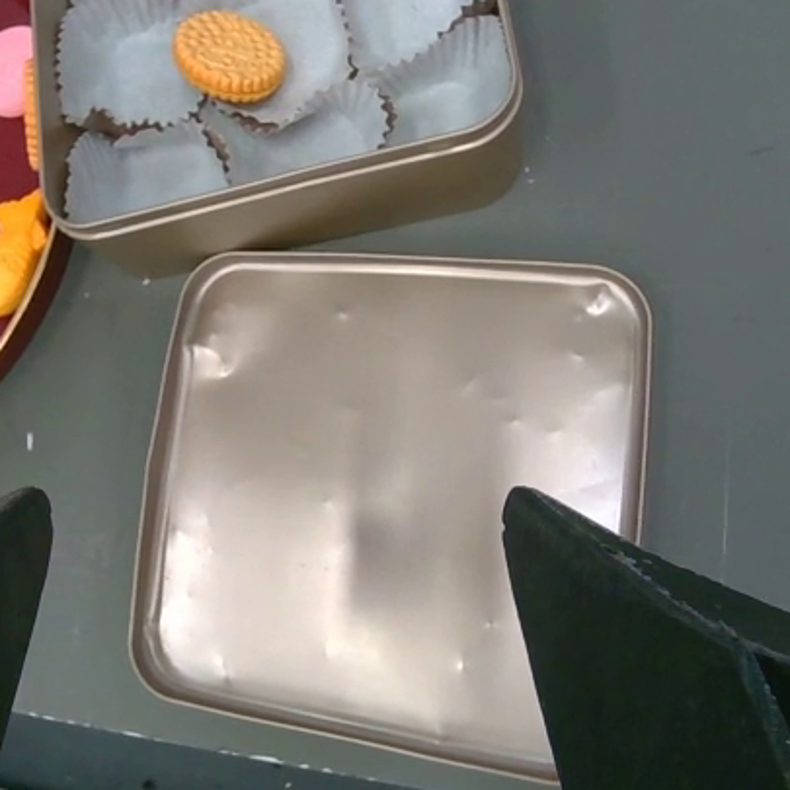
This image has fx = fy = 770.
**If someone looks at this photo as it is, which side, right or left, should they search for the pink cookie?**
Left

**Is a small rightward camera yaw a good way to centre the pink cookie?**
No

